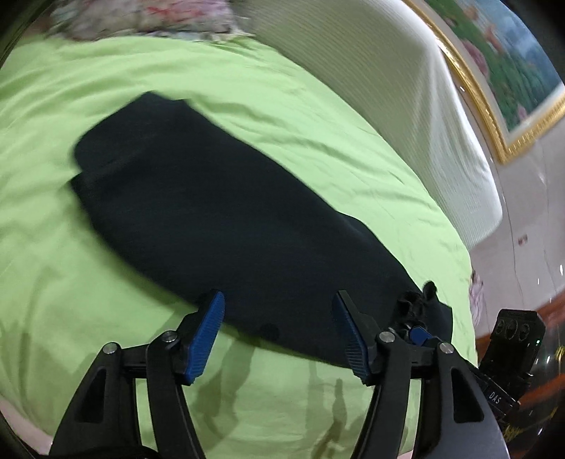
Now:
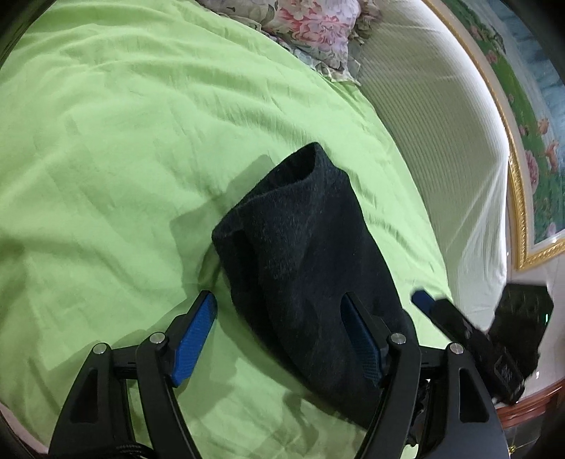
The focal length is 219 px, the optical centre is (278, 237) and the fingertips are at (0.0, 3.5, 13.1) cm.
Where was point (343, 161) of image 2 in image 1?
[225, 100]
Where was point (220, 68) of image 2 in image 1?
[88, 81]
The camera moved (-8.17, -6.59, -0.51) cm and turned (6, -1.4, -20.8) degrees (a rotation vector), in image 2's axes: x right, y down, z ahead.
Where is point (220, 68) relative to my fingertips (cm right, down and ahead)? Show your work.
Same point in image 1: (88, 81)
Lens distortion: too large to triangulate
Depth: about 15.4 cm
Right of the camera: about -5.4 cm
Down from the camera: about -15.8 cm
From the fingertips = (right, down, depth) - fingertips = (-5.4, -15.8, 15.4) - (0.0, 3.5, 13.1) = (-5.4, -19.3, 2.3) cm
Between the fingers? no
